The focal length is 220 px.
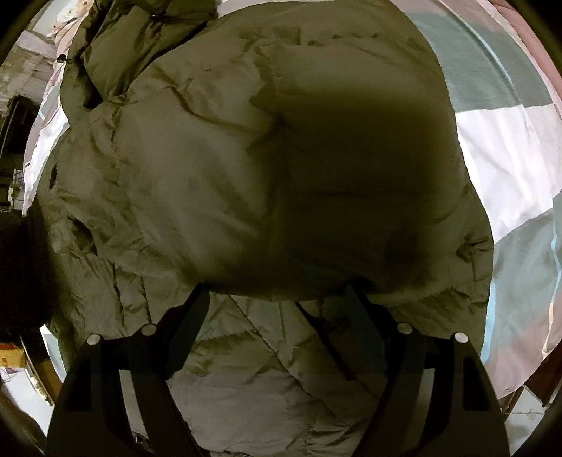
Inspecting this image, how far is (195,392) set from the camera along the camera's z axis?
0.184m

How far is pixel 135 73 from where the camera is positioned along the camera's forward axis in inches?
5.98

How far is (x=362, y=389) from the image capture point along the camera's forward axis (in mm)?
151

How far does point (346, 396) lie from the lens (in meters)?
0.153
